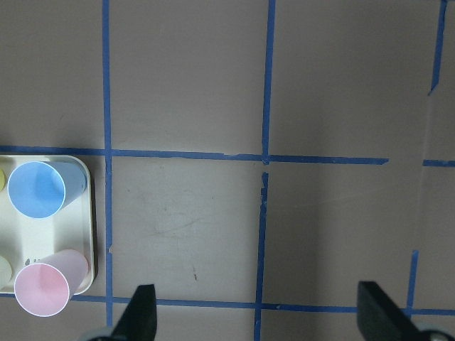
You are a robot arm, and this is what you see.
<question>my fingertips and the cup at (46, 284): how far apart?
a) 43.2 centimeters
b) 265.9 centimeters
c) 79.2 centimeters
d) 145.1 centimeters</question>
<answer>a</answer>
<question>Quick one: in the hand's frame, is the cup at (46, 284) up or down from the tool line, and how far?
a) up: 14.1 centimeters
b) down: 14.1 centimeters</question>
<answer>b</answer>
